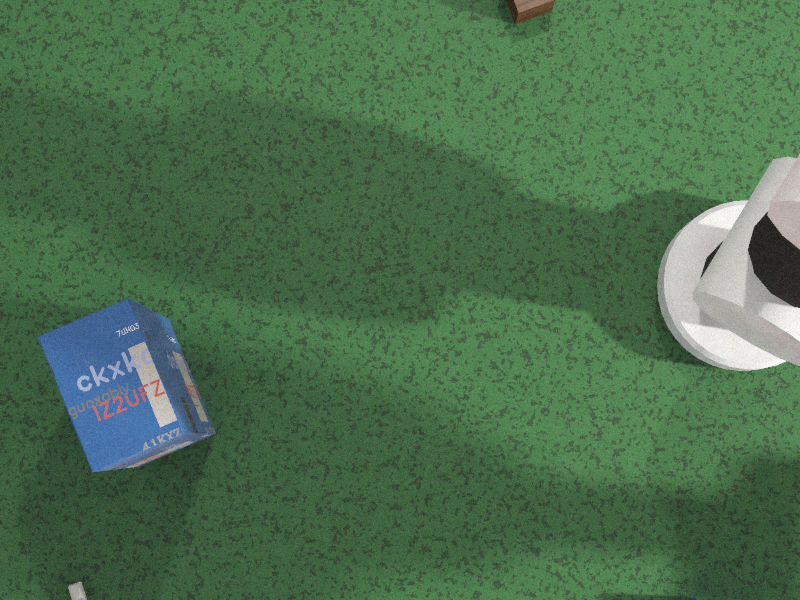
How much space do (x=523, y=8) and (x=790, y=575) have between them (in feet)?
1.59

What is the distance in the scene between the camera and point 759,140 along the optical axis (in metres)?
1.11

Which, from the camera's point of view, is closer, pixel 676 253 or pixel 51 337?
pixel 51 337

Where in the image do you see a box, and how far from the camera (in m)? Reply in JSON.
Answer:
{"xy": [126, 386], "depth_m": 0.922}

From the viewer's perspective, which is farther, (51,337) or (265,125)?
(265,125)

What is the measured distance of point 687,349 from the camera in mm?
1088

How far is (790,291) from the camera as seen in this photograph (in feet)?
2.83

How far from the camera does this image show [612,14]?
3.683ft

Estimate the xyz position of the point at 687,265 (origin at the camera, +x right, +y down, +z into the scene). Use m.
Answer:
(0.219, -0.026, 1.068)

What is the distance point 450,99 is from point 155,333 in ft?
1.01

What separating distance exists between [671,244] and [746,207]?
0.14m

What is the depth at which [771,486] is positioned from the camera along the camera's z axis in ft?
3.57

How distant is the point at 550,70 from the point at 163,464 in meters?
0.43

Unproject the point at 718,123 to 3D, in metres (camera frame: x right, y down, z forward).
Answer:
(0.253, -0.140, 1.114)

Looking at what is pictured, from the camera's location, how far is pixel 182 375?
3.394 feet

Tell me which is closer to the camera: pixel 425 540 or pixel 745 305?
pixel 745 305

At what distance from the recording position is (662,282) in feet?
3.53

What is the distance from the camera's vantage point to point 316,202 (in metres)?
1.11
